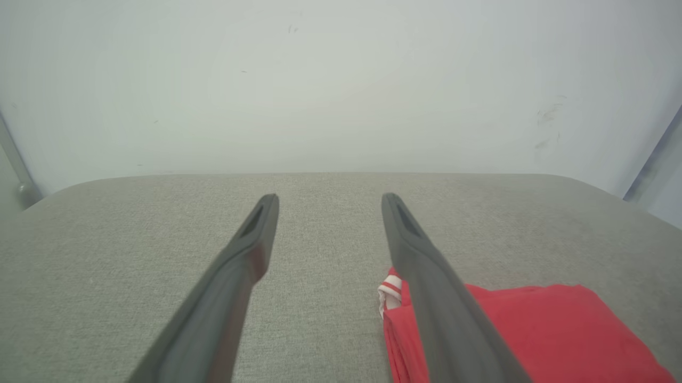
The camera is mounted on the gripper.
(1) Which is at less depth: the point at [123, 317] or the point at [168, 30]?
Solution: The point at [123, 317]
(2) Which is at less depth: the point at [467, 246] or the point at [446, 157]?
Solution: The point at [467, 246]
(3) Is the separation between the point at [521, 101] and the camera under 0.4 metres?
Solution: Nope
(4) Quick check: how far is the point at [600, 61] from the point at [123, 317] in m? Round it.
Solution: 1.13 metres
